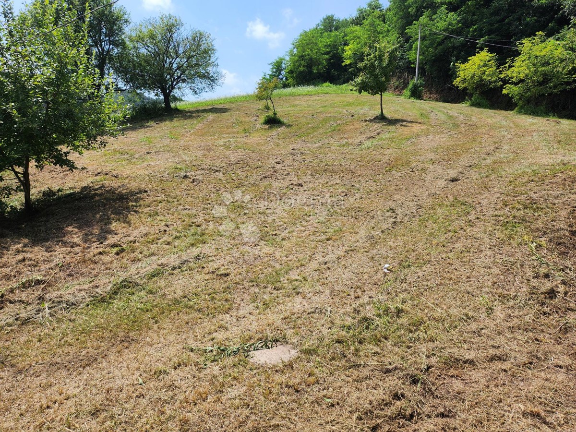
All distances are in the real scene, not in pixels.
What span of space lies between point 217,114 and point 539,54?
25685 mm

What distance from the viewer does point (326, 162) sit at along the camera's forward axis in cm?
1278

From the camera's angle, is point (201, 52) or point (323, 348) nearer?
point (323, 348)

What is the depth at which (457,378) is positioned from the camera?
3.44 metres

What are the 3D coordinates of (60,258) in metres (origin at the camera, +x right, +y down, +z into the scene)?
(-5.05, 0.94, 6.50)

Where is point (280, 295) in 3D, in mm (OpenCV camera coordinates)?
(-135, 1444, 5316)

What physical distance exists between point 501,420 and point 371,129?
1604 centimetres

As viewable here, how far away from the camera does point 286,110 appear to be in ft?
84.6

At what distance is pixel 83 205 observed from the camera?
370 inches

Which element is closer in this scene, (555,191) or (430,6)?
(555,191)

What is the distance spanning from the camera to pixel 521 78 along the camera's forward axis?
2277cm

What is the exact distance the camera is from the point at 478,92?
93.4ft

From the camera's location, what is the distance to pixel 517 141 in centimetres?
1204

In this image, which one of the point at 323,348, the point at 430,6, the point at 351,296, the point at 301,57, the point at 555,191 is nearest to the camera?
the point at 323,348

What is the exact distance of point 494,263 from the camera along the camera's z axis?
527 cm

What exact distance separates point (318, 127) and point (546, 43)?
18595 millimetres

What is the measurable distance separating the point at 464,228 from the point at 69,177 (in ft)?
47.8

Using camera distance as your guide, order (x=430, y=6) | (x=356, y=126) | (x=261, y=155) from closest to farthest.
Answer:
(x=261, y=155) < (x=356, y=126) < (x=430, y=6)

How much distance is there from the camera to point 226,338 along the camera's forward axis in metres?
4.36

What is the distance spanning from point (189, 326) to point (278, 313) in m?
1.43

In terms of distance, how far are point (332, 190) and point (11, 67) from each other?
32.8 ft

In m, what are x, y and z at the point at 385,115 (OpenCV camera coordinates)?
(6.57, -6.77, 19.78)

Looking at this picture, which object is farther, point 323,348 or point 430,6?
point 430,6
